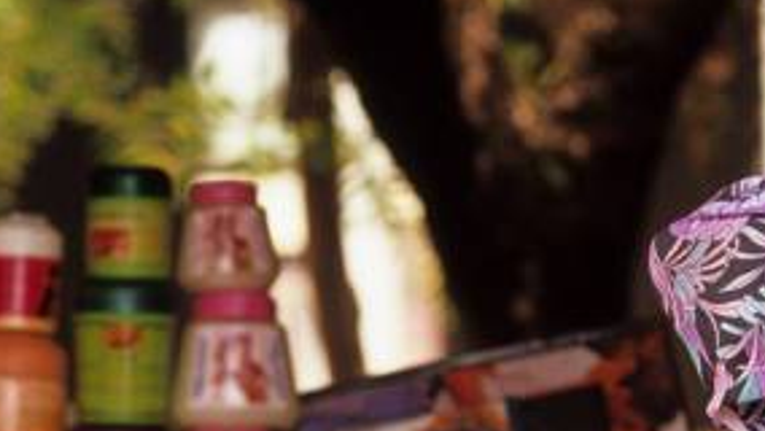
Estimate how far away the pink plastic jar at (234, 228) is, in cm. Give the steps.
Opposite edges: (228, 178), (228, 289)
True size: about 19.8 cm
Apparent size = 289 - 178 = 111 px
Focal length: about 2710 px
Depth = focal length * true size / apparent size = 2710 * 19.8 / 111 = 483.4 cm
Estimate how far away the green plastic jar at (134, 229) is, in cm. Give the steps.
Opposite edges: (129, 165), (129, 280)
True size: about 20.5 cm
Apparent size = 280 - 165 = 115 px
Depth = focal length * true size / apparent size = 2710 * 20.5 / 115 = 483.1 cm
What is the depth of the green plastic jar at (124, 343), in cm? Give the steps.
Opposite edges: (124, 280), (124, 425)
True size: about 25.4 cm
Apparent size = 425 - 280 = 145 px
Depth = focal length * true size / apparent size = 2710 * 25.4 / 145 = 474.7 cm
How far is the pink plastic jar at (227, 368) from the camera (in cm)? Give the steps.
Opposite edges: (236, 289), (236, 426)
True size: about 24.2 cm
Apparent size = 426 - 289 = 137 px
Depth = focal length * true size / apparent size = 2710 * 24.2 / 137 = 478.7 cm
